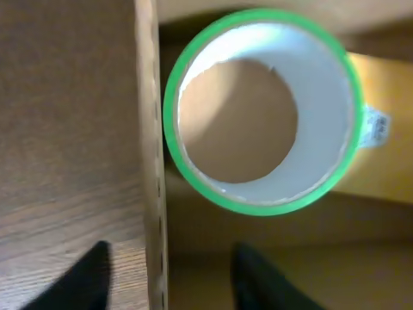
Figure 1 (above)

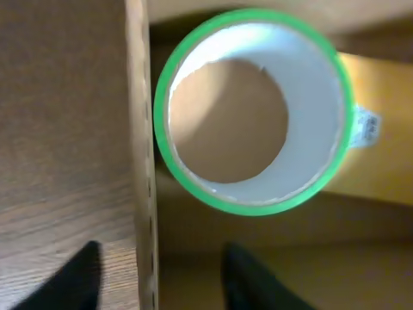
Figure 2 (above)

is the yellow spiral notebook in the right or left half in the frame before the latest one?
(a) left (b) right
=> (b) right
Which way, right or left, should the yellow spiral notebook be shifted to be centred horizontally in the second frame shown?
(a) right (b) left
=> (b) left
